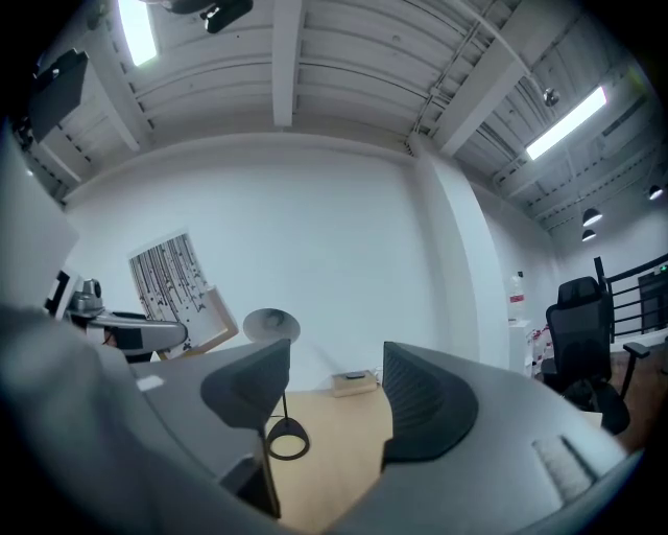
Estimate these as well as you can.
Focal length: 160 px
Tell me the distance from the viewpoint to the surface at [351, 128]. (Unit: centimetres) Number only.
124.5
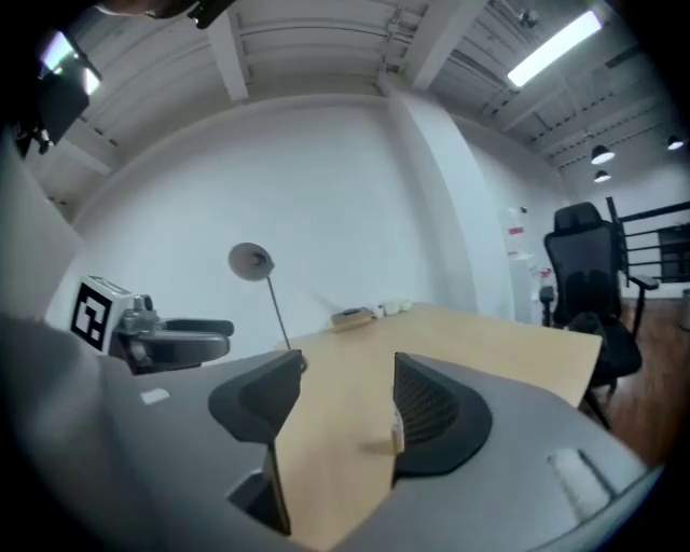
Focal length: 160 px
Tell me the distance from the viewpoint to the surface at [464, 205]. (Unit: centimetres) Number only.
94.4
